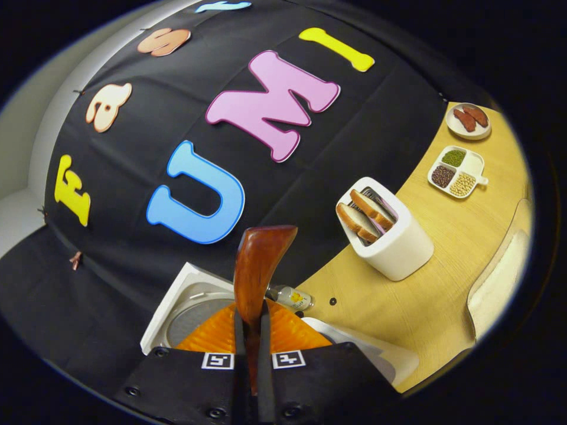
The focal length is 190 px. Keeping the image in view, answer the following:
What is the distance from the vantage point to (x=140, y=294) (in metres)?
0.509

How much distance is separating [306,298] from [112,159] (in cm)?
84.7

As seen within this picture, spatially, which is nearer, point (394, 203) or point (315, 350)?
point (315, 350)

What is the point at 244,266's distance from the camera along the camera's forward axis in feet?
0.324

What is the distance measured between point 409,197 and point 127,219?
90.4 cm

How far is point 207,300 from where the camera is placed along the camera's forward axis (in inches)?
10.08

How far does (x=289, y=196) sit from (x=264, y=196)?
0.248ft

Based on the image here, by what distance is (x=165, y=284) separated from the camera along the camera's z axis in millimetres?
546

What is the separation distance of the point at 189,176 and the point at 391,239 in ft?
1.835

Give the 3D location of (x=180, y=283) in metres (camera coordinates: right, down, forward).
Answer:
(-0.153, 0.125, 0.239)

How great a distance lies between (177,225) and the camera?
1.783ft

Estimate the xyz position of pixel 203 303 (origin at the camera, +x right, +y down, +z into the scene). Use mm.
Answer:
(-124, 169, 254)

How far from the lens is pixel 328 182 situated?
1.878 feet

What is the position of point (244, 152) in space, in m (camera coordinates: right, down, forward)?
(-0.107, -0.199, 0.517)

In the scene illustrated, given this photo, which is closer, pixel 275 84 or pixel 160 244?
pixel 275 84

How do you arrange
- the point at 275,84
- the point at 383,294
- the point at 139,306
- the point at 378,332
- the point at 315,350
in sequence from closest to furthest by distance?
the point at 315,350 → the point at 378,332 → the point at 383,294 → the point at 275,84 → the point at 139,306

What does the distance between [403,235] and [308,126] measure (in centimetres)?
42.1

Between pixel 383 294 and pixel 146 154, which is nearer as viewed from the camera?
pixel 383 294

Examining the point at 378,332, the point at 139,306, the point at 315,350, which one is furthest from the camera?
the point at 139,306

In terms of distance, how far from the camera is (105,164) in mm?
426

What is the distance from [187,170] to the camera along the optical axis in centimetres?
51.0

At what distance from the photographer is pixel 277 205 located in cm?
58.1

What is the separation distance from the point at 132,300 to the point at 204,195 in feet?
1.926
